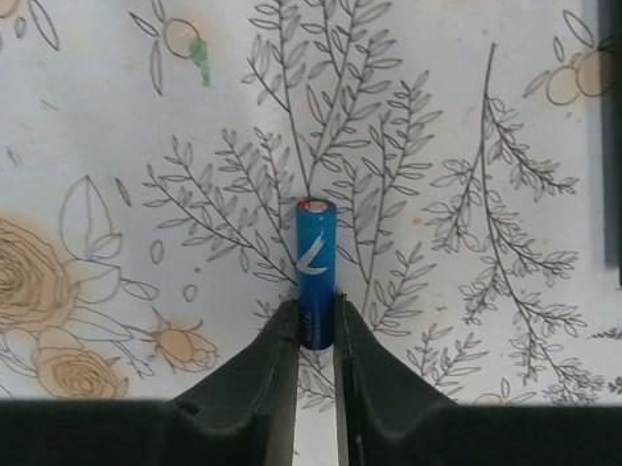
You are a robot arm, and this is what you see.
Along the camera's viewing axis, the point at (140, 277) is 14.8 centimetres out.
Along the camera's viewing axis, the point at (365, 272) is 14.4 centimetres out.
Along the camera's viewing axis, the point at (369, 172) is 13.0 centimetres out.
Along the camera's viewing axis, the point at (483, 32) is 11.3 centimetres out.
Along the camera's viewing axis, the point at (126, 209) is 13.8 centimetres out.
Along the camera's viewing axis, the point at (94, 221) is 14.0 centimetres out.
The distance from the camera to the point at (0, 446) is 3.3 centimetres.
